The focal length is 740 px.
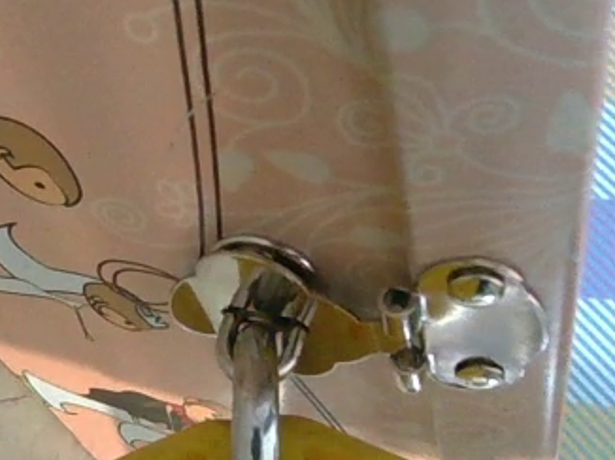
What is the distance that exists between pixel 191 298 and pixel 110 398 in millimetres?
45

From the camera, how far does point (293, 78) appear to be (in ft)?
0.208

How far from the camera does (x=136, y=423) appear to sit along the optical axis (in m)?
0.128

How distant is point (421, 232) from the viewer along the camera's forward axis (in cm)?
7.3

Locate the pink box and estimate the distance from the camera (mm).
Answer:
(408, 12), 56 mm

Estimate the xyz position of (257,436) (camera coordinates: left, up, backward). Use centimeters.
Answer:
(0.5, -1.9, -7.1)

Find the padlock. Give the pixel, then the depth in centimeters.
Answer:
(253, 393), 7.3 centimeters

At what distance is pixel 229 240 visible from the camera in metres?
0.080

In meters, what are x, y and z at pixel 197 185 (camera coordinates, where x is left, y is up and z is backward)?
(0.011, 0.005, -0.076)

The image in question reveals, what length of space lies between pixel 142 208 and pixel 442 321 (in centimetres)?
3.4

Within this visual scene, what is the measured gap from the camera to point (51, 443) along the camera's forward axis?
0.442 ft

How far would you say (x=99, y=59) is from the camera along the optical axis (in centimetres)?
6.6

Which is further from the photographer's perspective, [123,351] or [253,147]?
[123,351]

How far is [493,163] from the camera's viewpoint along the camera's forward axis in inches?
2.57

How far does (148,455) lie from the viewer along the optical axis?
0.262ft

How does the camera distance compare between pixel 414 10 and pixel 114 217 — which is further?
pixel 114 217

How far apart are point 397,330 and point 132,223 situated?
0.031m

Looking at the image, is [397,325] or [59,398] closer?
[397,325]

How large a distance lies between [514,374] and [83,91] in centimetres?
5.5
